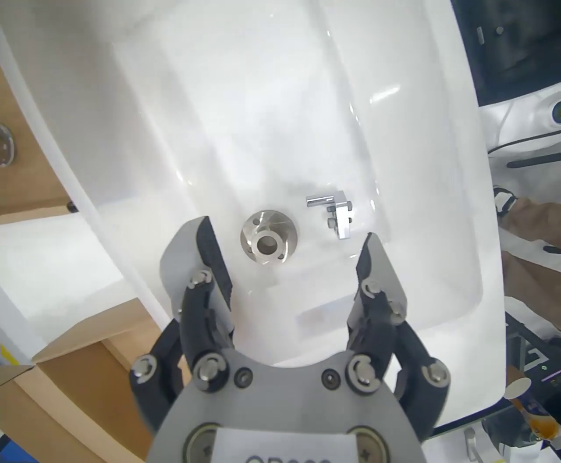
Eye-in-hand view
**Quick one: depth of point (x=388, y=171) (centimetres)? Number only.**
19.3

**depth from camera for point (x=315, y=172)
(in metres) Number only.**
0.195

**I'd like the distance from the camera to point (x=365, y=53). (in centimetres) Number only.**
16.6

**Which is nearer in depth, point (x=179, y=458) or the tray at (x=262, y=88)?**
point (x=179, y=458)

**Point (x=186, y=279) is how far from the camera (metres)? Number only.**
0.090

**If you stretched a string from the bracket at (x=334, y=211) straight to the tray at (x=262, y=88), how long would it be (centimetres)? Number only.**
12.5

